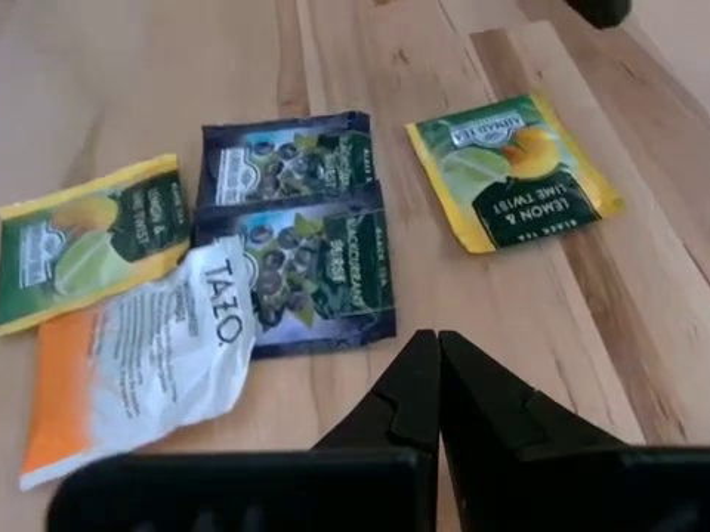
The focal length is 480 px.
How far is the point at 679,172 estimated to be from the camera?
18.5 cm

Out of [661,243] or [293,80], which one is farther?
[293,80]

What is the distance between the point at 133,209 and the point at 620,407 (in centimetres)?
19.6

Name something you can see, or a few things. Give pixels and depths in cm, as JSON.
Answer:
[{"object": "orange-white sachet", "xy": [138, 368], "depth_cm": 16.3}, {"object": "yellow-green sachet", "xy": [511, 169], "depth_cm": 19.2}]

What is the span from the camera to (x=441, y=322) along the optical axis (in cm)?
16.5

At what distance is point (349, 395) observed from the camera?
0.513ft

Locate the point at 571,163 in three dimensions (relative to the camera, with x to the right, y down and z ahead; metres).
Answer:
(0.090, -0.043, 0.192)

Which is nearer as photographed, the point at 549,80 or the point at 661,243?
the point at 661,243

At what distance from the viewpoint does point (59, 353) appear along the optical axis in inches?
6.81

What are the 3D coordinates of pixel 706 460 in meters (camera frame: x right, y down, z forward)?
(0.026, 0.014, 0.033)

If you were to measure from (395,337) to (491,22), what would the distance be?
0.614ft

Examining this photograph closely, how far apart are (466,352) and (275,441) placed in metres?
0.09

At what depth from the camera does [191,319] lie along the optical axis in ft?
0.56

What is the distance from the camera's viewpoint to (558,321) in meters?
0.16

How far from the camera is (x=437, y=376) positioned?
7.9cm

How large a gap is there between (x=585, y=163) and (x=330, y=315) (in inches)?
4.81

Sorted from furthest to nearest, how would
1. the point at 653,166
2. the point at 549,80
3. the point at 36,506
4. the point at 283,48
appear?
the point at 283,48 > the point at 549,80 > the point at 653,166 > the point at 36,506

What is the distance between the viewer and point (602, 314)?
0.518ft
